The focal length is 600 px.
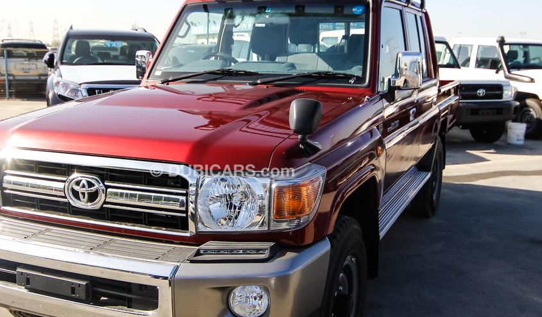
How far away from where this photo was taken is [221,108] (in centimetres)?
301

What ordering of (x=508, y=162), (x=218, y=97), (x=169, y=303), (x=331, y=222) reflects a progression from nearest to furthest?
(x=169, y=303) < (x=331, y=222) < (x=218, y=97) < (x=508, y=162)

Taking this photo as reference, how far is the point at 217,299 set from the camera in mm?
2263

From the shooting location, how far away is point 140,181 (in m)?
2.48

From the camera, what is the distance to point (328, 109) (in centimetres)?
314

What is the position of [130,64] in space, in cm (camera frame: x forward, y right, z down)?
(993, -234, -157)

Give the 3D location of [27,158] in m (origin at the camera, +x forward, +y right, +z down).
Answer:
(2.61, -1.08, 0.00)

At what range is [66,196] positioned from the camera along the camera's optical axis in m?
2.58

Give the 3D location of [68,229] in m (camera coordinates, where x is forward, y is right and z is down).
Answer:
(2.63, -0.90, 0.32)

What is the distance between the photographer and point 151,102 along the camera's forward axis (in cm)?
319

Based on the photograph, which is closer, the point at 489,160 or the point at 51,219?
the point at 51,219

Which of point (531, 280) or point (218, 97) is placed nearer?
point (218, 97)

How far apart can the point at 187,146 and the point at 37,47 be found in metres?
18.2

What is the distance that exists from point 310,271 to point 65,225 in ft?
3.64

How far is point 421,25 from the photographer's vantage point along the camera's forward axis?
17.9 feet

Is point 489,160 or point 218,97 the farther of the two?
point 489,160

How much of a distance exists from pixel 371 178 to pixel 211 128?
1.06 metres

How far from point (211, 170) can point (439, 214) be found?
14.8 feet

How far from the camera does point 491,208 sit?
673cm

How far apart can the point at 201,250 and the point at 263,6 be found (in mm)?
2171

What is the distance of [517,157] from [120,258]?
9.24 m

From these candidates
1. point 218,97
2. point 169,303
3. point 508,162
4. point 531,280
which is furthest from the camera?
point 508,162

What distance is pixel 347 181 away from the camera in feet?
9.32
